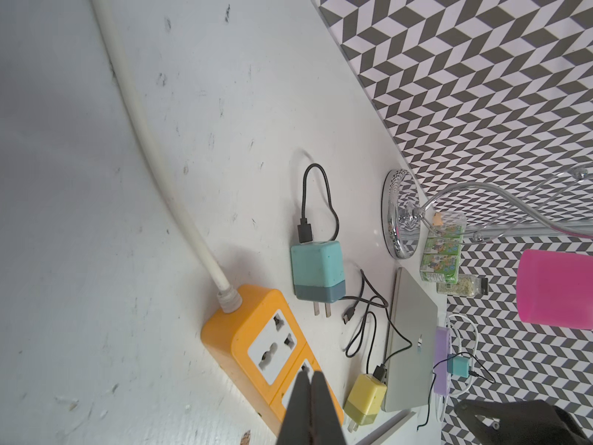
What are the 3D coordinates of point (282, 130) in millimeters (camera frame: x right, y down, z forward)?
(-12, -79, 234)

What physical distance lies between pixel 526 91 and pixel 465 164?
0.177 m

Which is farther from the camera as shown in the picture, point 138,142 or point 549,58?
point 549,58

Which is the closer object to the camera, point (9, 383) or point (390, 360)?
point (9, 383)

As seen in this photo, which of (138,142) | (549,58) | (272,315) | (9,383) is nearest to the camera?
(9,383)

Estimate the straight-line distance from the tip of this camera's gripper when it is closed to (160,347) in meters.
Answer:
0.088

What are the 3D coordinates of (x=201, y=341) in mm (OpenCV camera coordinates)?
(-61, 71, 154)

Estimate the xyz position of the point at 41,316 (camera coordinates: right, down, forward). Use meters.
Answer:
(-0.107, 0.037, 0.101)

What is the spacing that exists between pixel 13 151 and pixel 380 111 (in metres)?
0.442

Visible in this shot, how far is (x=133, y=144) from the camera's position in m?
0.135

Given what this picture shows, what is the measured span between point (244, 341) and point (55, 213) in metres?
0.108

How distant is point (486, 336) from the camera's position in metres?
0.769

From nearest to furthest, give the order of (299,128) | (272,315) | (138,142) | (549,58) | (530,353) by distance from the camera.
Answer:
(138,142) → (272,315) → (299,128) → (549,58) → (530,353)

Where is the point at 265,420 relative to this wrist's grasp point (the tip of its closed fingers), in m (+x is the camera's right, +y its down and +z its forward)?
(-0.024, 0.089, 0.093)

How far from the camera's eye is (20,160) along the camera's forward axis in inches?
4.02

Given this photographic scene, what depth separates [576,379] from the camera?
635 millimetres

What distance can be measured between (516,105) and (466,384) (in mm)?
778

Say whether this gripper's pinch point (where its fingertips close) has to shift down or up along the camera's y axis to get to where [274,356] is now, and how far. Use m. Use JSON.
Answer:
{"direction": "down", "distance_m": 0.028}

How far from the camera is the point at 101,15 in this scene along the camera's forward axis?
0.423 feet

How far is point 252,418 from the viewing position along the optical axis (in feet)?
0.593

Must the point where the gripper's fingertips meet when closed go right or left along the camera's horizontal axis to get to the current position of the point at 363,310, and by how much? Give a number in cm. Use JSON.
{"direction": "right", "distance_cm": 9.3}

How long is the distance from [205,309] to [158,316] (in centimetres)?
3.0

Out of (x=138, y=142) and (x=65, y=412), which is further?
(x=138, y=142)

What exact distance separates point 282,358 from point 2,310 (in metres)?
0.139

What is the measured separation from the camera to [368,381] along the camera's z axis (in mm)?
287

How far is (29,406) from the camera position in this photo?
9.6 centimetres

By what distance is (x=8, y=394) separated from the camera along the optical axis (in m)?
0.092
